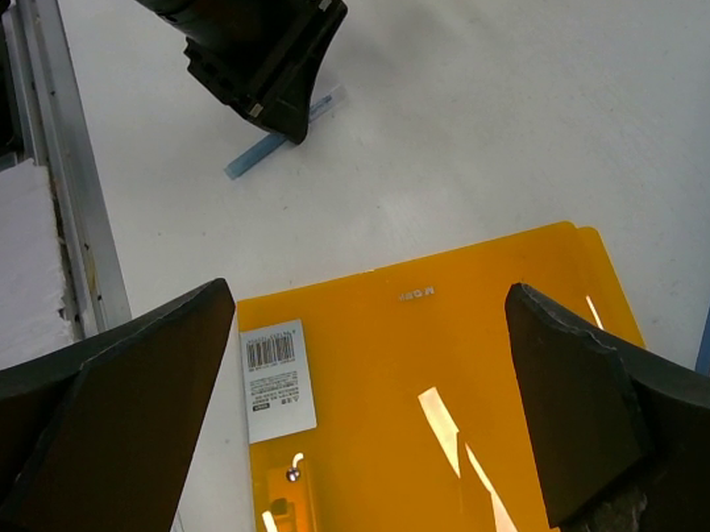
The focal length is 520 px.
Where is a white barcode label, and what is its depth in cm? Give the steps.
Position in the image: (277, 381)
Opposite edges: (267, 327), (283, 435)
Size in the image = sqrt((283 - 267)^2 + (435 - 327)^2) = 109 px
Physical size: about 6.9 cm
Depth = focal length * physical size / size in the image = 520 * 6.9 / 109 = 32.9 cm
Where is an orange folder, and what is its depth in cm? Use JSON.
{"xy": [414, 457], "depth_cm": 29.8}
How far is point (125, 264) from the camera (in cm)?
39.5
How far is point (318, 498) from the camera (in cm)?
29.3
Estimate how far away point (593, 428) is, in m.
0.089
